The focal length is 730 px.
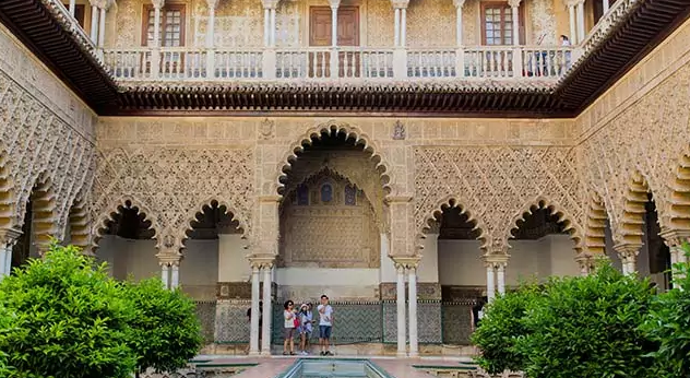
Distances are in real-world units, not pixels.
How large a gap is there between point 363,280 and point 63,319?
964 centimetres

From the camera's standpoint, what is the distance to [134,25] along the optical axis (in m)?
14.8

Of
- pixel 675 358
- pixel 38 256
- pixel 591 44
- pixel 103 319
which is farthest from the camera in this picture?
pixel 38 256

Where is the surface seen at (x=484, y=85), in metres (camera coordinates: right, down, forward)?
(2.41, -1.79, 12.77)

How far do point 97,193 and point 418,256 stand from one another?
5.80 m

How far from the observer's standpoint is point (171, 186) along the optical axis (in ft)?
43.1

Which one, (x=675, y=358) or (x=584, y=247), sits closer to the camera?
(x=675, y=358)

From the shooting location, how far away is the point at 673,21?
9.59 metres

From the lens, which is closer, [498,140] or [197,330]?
[197,330]

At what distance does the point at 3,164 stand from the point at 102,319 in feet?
13.6

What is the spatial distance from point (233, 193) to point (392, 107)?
325 centimetres

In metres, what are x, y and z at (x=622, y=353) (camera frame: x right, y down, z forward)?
(2.50, 1.48, 6.60)

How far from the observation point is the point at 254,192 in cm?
1311

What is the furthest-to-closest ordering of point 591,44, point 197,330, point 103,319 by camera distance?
point 591,44, point 197,330, point 103,319

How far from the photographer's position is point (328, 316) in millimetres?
14151

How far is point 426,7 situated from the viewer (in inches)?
587

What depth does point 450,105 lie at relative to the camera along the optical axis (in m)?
13.2

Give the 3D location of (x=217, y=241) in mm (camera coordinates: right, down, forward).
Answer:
(-2778, 1157, 16030)

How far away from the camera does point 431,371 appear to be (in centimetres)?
1109

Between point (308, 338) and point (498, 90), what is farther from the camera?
point (308, 338)

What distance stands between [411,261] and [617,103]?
434cm

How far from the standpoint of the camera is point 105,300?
6778 mm

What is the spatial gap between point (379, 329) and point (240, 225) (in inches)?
158
